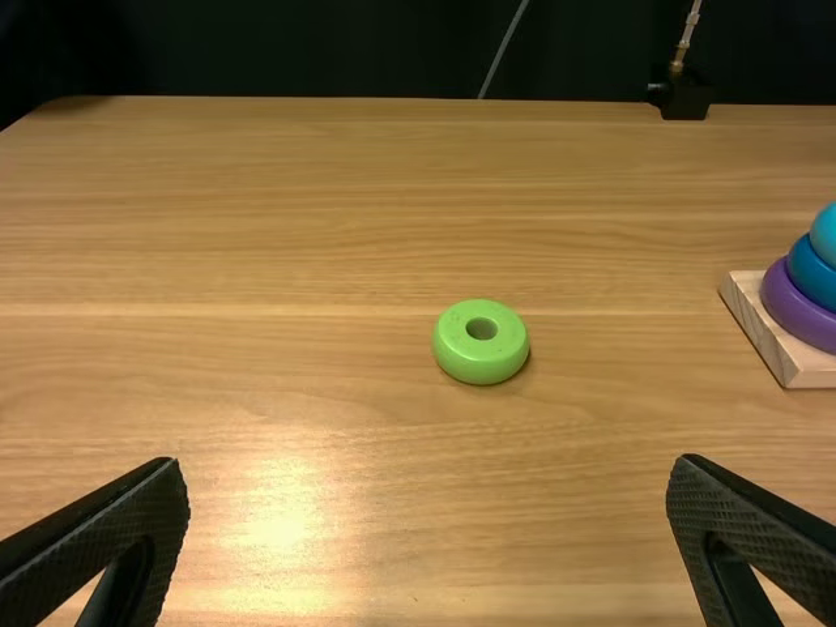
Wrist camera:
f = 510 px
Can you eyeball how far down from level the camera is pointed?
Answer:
43 deg
